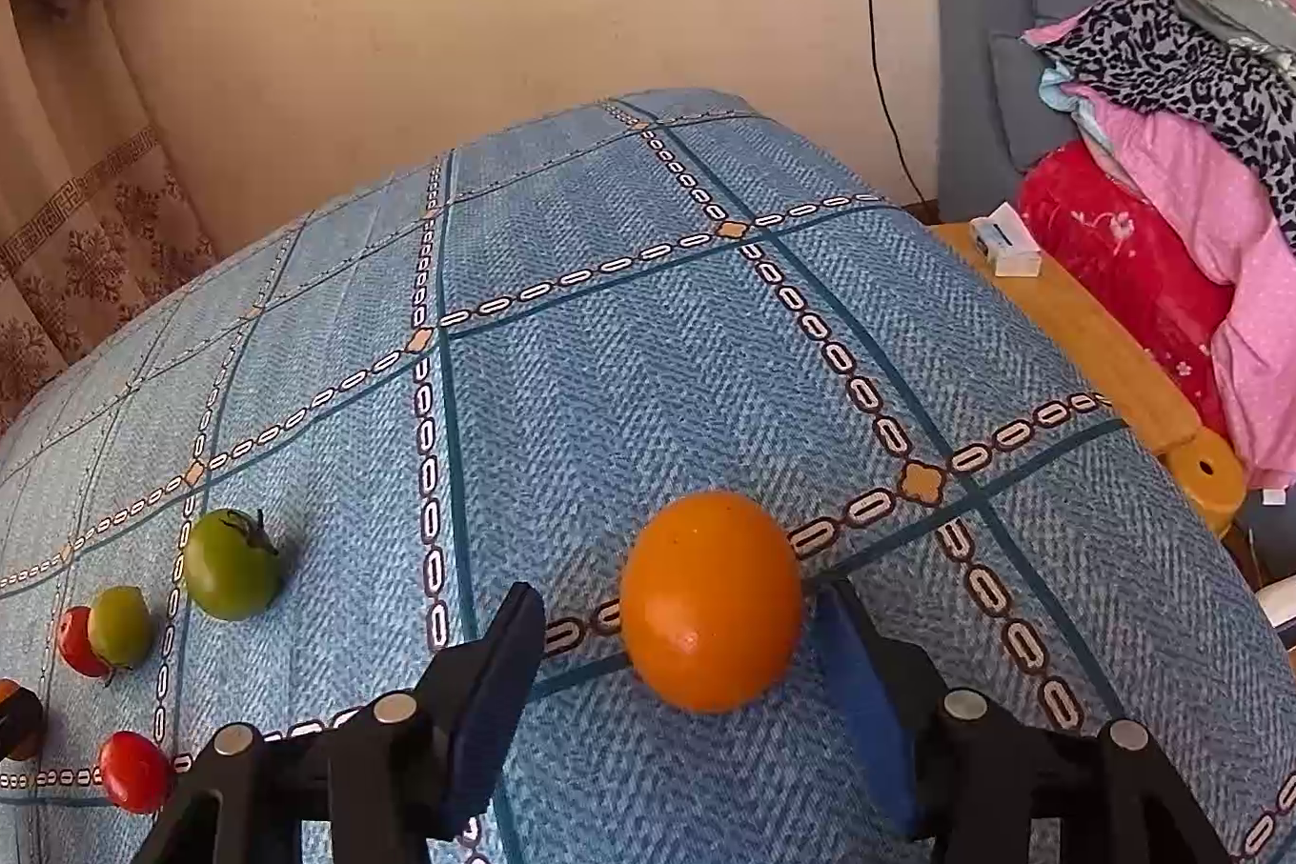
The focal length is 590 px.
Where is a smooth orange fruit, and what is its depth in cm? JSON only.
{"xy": [709, 576], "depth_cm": 10.0}
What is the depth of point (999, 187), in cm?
116.2
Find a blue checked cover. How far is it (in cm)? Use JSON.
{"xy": [459, 378], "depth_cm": 18.5}
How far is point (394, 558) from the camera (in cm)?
15.0
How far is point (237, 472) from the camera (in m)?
0.190
